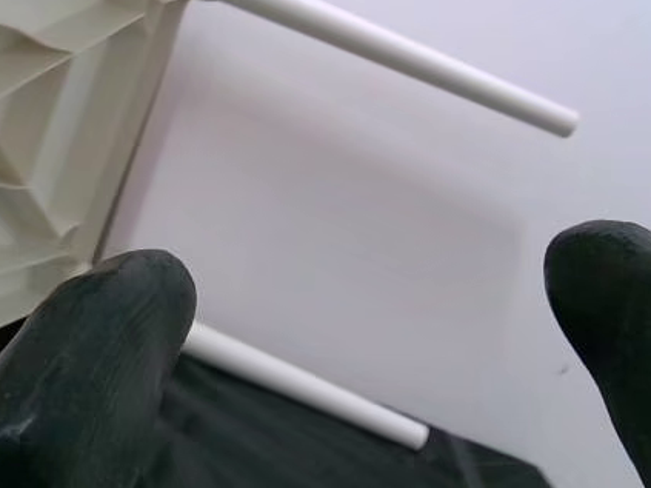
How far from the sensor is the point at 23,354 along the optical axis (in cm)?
6.5

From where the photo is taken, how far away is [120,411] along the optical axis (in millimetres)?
71

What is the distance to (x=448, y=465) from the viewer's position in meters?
0.595

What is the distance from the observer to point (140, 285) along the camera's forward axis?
0.081 meters

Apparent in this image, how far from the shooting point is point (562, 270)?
3.84 inches

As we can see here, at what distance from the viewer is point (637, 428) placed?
79 mm

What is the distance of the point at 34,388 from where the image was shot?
6.1 centimetres

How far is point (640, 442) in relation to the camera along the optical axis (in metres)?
0.079

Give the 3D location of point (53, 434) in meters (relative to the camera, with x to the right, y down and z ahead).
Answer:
(-0.026, 0.018, 0.059)

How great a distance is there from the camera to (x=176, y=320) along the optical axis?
0.090 metres

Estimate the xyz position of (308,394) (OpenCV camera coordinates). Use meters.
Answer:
(-0.015, 0.140, 0.592)
